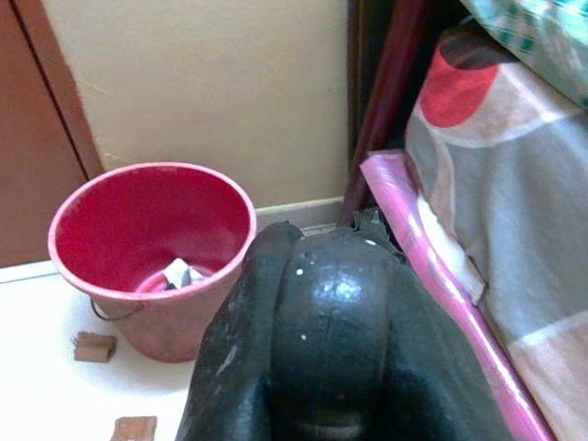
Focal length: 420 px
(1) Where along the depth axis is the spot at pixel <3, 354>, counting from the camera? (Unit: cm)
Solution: Around 76.2 centimetres.
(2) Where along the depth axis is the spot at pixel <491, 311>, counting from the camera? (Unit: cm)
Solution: Around 47.2 centimetres.
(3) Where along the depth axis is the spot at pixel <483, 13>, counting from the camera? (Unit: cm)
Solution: Around 44.6 centimetres.
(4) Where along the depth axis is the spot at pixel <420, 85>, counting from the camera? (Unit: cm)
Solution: Around 59.9 centimetres.
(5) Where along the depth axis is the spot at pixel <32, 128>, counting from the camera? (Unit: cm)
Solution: Around 65.5 centimetres.
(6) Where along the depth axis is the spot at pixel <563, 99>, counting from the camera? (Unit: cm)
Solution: Around 40.0 centimetres.
